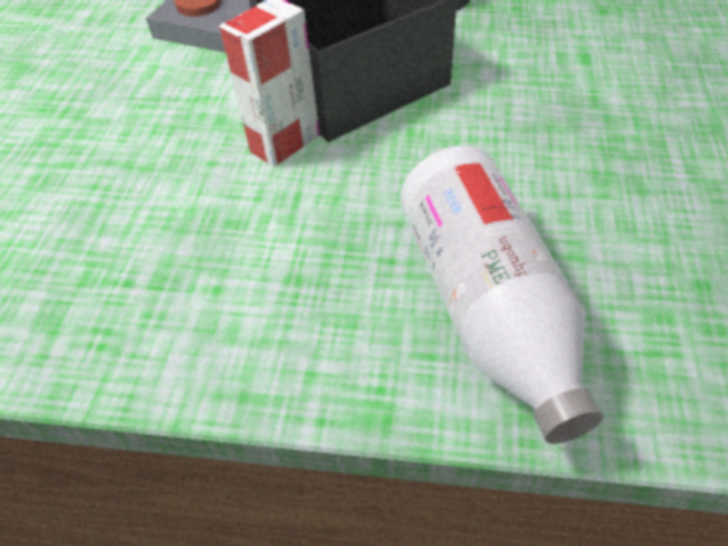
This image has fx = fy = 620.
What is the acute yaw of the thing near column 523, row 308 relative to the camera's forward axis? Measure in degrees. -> 12
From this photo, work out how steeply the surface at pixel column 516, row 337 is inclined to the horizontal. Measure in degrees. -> 43
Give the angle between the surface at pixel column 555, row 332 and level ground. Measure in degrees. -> 31
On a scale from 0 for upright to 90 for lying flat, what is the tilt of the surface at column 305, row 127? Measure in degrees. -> 0
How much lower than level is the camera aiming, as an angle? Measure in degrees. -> 50
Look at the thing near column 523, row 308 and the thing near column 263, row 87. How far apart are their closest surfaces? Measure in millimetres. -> 114
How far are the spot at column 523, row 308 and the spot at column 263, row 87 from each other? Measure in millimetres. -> 234
